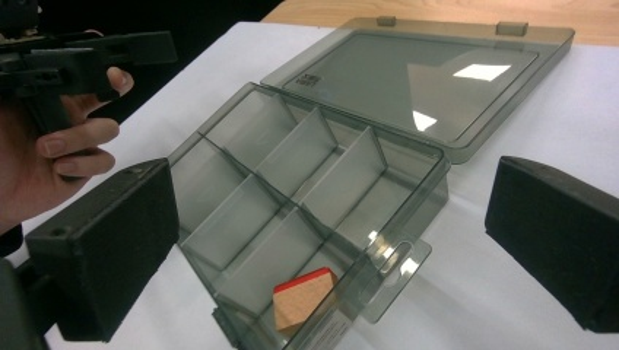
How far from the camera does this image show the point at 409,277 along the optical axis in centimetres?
13.3

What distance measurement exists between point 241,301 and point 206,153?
0.455 ft

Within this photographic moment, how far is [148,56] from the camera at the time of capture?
0.888 feet

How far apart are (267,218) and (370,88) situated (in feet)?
0.460

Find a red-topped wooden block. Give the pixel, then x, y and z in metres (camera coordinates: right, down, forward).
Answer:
(304, 299), at (-0.002, 0.065, 0.166)

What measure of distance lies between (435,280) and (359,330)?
0.046 metres

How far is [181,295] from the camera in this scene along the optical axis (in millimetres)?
223

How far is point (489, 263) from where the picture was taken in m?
0.155

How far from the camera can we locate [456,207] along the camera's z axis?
0.180 m

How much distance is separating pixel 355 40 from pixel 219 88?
0.586ft

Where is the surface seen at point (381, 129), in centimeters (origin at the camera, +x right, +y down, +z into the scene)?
(4.2, -2.6, 18.3)

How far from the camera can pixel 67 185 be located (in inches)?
10.59

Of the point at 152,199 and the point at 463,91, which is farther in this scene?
the point at 463,91

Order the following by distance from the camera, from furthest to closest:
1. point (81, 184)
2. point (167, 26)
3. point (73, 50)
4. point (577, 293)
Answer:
point (167, 26) > point (81, 184) > point (73, 50) > point (577, 293)

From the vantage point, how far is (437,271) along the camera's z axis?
0.164 meters

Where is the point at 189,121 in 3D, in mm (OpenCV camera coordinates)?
(-144, -64, 381)

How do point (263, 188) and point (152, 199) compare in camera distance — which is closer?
point (152, 199)

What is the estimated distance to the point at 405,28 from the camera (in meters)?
0.299
